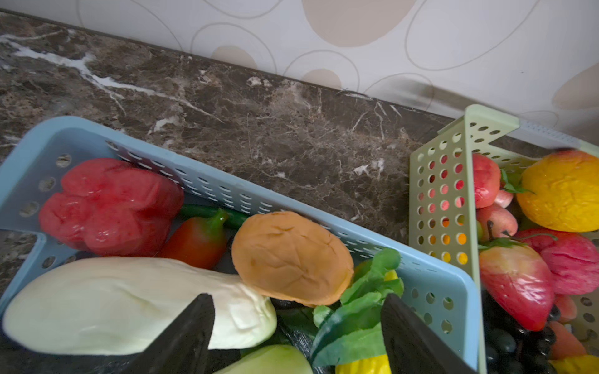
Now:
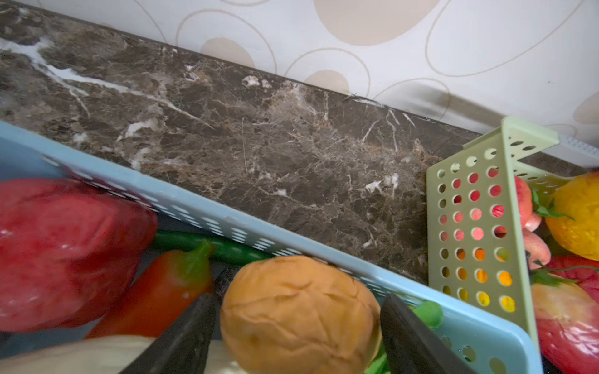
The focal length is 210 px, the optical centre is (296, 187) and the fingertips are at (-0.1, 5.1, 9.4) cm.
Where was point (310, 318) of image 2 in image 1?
[289, 249]
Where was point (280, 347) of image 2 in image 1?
[268, 265]
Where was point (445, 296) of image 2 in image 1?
[409, 248]
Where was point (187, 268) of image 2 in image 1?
[208, 228]
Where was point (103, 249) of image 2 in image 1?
[153, 206]
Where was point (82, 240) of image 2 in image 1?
[142, 197]
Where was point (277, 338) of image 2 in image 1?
[267, 260]
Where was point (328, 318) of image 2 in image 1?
[302, 251]
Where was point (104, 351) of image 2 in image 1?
[159, 260]
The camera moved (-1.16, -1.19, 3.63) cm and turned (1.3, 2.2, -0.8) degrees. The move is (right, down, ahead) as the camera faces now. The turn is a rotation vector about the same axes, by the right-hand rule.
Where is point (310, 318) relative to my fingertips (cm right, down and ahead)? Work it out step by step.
Same point in image 1: (289, 249)
Lens distortion: small
Without the rotation = (289, 249) rotated by (-1.3, -2.2, 0.8) degrees = (280, 254)
Parallax in y = 254 - 318 = -64 px
Pixels from centre = 254 - 187 = 67 px
Depth = (focal length * move down - pixels from centre * move ahead) / parallax = (210 * (-1.19) - 67 * 3.63) / (-64) = (-249.9 - 243.21) / (-64) = -493.11 / (-64) = 7.7 cm
Right of the camera ≈ 0.5 cm
Down from the camera ≈ 4.5 cm
Offset = (right, down, depth) - fingertips = (0.5, 4.5, 7.7) - (-0.1, 5.1, 9.4) = (0.6, -0.6, -1.7) cm
Between the fingers? maybe
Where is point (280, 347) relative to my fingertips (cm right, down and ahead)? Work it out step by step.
Same point in image 1: (268, 265)
Lens distortion: small
Without the rotation = (268, 265) rotated by (-1.3, -2.2, 0.8) degrees = (258, 270)
Parallax in y = 270 - 347 = -77 px
Pixels from centre = 270 - 187 = 83 px
Depth = (focal length * move down - pixels from centre * move ahead) / parallax = (210 * (-1.19) - 83 * 3.63) / (-77) = (-249.9 - 301.29) / (-77) = -551.19 / (-77) = 7.2 cm
Right of the camera ≈ -0.6 cm
Down from the camera ≈ 5.1 cm
Offset = (right, down, depth) - fingertips = (-0.6, 5.1, 7.2) - (-0.1, 5.1, 9.4) = (-0.5, 0.0, -2.2) cm
Between the fingers? yes
